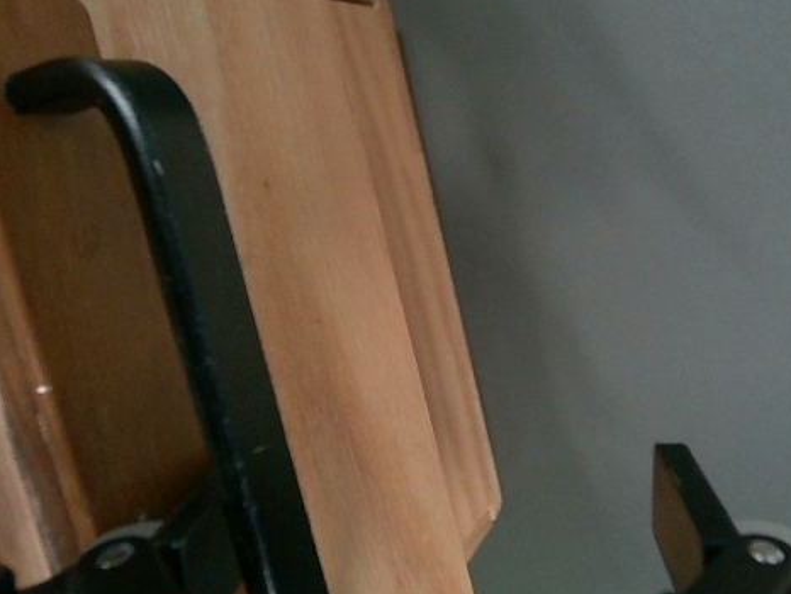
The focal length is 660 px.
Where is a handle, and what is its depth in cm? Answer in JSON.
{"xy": [141, 102], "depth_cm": 10.3}
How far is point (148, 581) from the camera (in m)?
0.088
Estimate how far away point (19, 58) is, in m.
0.123
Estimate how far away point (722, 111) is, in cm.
32.4
